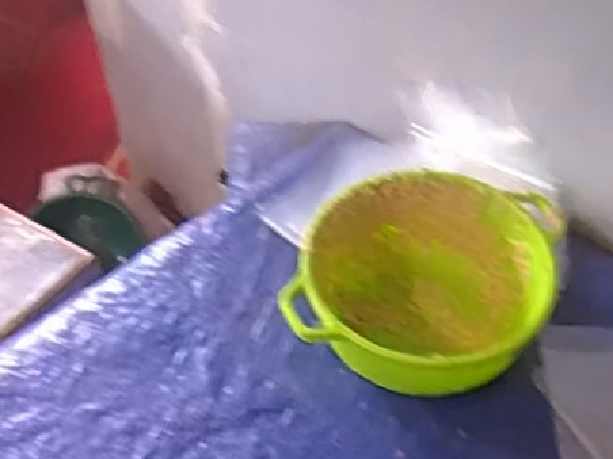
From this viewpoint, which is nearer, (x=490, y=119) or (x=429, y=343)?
(x=429, y=343)

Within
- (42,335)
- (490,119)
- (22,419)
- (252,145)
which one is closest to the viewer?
(22,419)

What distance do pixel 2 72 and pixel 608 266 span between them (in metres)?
1.025

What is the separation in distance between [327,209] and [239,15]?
0.432 metres

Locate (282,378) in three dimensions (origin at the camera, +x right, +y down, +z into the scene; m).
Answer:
(-0.020, 0.132, 0.684)

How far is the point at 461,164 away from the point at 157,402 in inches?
16.73

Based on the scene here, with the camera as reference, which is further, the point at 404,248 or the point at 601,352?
the point at 404,248

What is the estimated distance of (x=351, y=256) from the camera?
734 mm

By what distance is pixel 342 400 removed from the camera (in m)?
0.665

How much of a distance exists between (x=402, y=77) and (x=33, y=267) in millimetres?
492

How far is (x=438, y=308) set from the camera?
0.720 m

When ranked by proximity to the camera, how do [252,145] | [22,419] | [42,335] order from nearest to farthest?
[22,419], [42,335], [252,145]

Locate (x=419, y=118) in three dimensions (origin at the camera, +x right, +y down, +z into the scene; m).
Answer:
(0.128, -0.123, 0.884)

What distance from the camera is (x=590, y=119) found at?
76.2 cm

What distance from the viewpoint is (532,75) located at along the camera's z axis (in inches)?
31.03

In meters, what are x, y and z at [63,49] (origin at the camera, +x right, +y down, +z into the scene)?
(-0.412, -0.304, 1.378)

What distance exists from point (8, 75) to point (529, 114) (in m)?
0.919

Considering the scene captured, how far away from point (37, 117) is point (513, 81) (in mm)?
925

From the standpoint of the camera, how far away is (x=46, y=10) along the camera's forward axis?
4.328 ft

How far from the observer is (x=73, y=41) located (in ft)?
4.520

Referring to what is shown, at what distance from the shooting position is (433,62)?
2.780 ft

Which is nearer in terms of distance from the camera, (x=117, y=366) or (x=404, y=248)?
(x=117, y=366)

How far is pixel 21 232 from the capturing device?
3.316 feet
